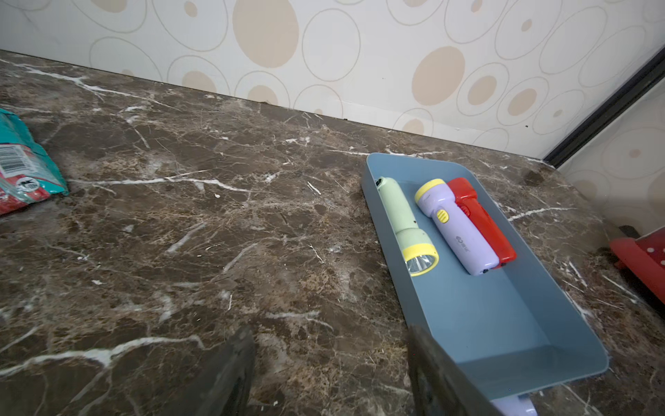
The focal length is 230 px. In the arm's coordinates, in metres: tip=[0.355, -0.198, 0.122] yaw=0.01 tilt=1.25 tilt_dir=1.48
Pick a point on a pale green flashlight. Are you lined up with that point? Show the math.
Pale green flashlight: at (419, 252)
Spot straight below the gripper: (287, 389)
Offset right in the picture ≈ 0.112 m
Offset up in the picture ≈ 0.102 m
Picture right, in the arm's axes = (cos(yaw), sin(yaw)) = (cos(0.01), sin(0.01)) = (1.000, 0.010)
Picture up, in the arm's axes = (-sin(yaw), cos(yaw)) = (-0.010, 1.000)
Move = offset right × picture right + offset up × picture up = 0.112 × (1.000, 0.010) + 0.102 × (-0.010, 1.000) = (0.111, 0.103) m
Target = tip + move = (0.355, -0.198) + (0.111, 0.103) = (0.466, -0.095) m
Distance to move = √(0.111² + 0.103²) = 0.151 m
Lined up (within 0.02 m)? 0.151 ≥ 0.02, so no
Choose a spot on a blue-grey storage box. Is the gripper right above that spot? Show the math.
Blue-grey storage box: at (502, 319)
Spot straight below the gripper: (287, 389)
Offset right in the picture ≈ 0.231 m
Offset up in the picture ≈ 0.066 m
Picture right, in the arm's axes = (cos(yaw), sin(yaw)) = (cos(0.01), sin(0.01)) = (1.000, 0.010)
Picture up, in the arm's axes = (-sin(yaw), cos(yaw)) = (-0.010, 1.000)
Move = offset right × picture right + offset up × picture up = 0.231 × (1.000, 0.010) + 0.066 × (-0.010, 1.000) = (0.230, 0.068) m
Target = tip + move = (0.355, -0.198) + (0.230, 0.068) = (0.585, -0.130) m
Distance to move = √(0.230² + 0.068²) = 0.240 m
Lined up (within 0.02 m)? 0.240 ≥ 0.02, so no
